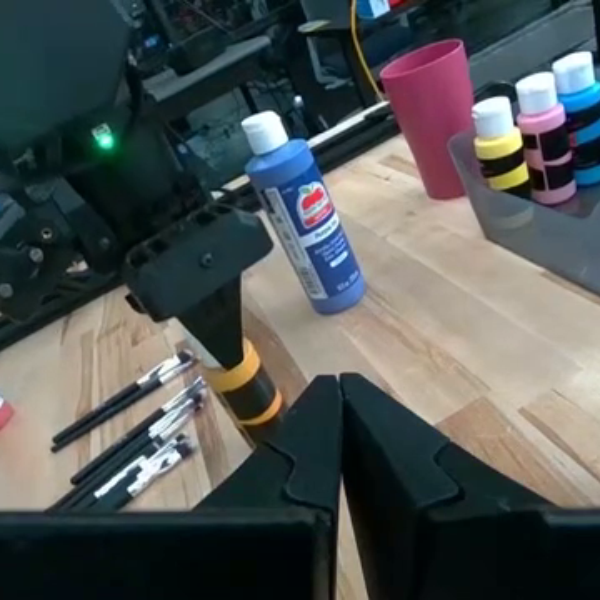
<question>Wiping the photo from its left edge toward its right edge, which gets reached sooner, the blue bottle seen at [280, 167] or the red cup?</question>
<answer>the blue bottle</answer>
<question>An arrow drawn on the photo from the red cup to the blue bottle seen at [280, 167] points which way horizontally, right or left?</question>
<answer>left</answer>
